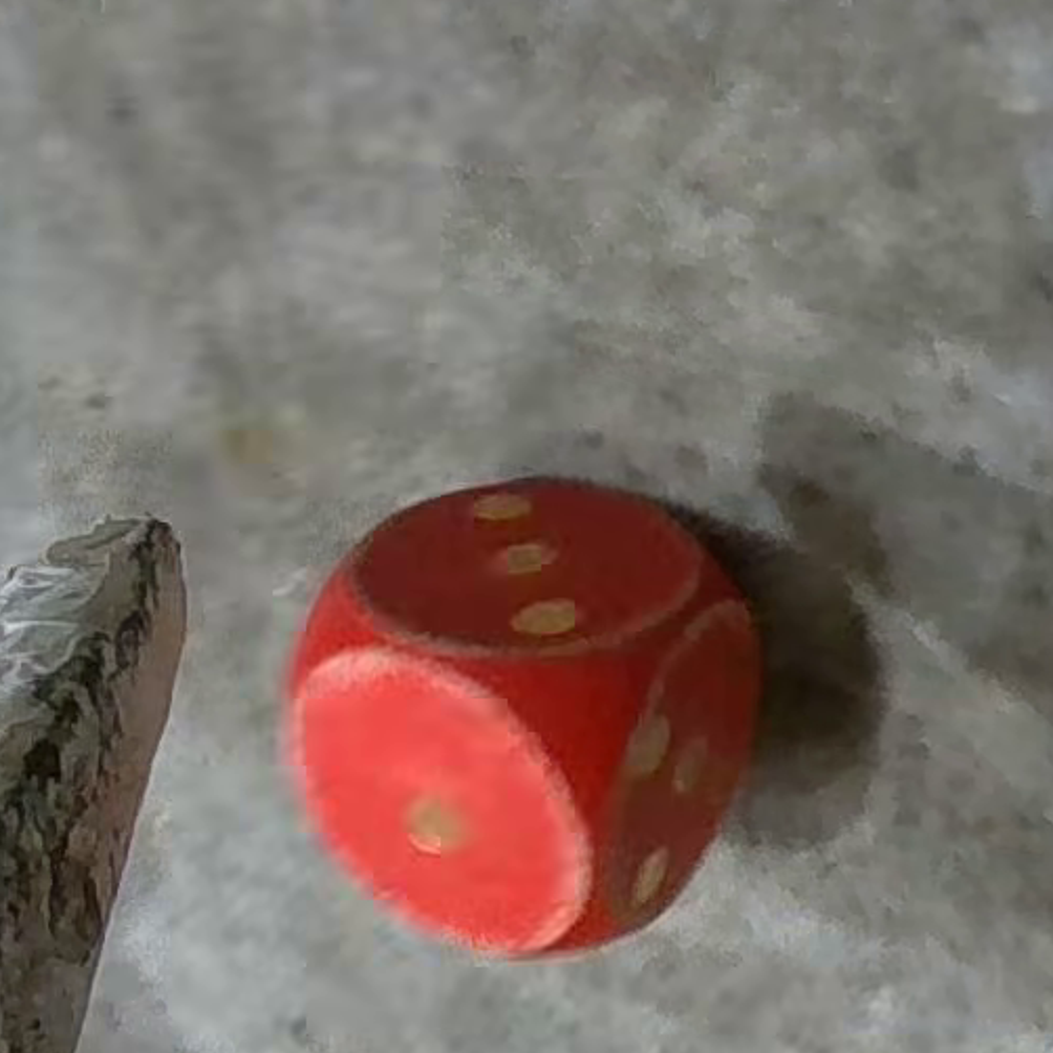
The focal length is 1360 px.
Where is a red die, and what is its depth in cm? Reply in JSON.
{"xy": [523, 714], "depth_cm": 15.8}
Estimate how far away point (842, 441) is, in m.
0.175
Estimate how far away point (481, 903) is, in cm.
17.6
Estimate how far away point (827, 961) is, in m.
0.222
